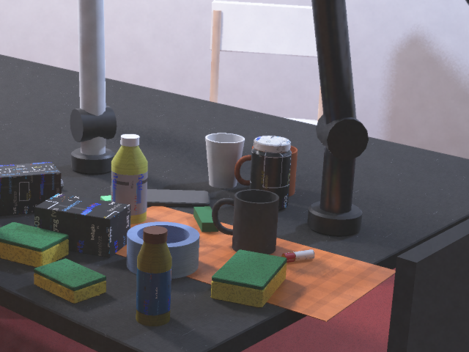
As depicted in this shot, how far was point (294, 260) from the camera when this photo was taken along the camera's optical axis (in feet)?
4.576

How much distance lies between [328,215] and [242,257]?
0.243 m

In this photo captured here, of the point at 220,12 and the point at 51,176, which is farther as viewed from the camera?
the point at 220,12

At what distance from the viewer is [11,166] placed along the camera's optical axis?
5.152 feet

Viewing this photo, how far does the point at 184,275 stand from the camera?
132.4cm

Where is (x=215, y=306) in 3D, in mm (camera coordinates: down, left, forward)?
(173, 26, 1236)

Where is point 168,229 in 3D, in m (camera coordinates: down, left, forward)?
(0.079, 0.097, 1.387)

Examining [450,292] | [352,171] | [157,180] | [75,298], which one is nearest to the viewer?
[450,292]

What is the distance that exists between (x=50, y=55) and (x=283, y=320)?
3.497 m

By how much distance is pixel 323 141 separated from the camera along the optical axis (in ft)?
4.910

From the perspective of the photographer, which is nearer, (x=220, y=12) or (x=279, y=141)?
(x=279, y=141)

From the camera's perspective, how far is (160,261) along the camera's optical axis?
114.9 cm

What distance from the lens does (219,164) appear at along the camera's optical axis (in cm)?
171.5

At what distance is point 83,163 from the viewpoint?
69.59 inches

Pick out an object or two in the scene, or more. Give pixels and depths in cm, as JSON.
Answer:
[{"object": "box", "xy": [86, 223], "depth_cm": 137.5}, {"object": "cup", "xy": [223, 158], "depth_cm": 170.9}]

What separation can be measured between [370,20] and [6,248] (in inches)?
126.04

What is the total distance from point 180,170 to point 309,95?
8.714 ft

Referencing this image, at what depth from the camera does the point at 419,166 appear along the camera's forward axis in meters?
1.948
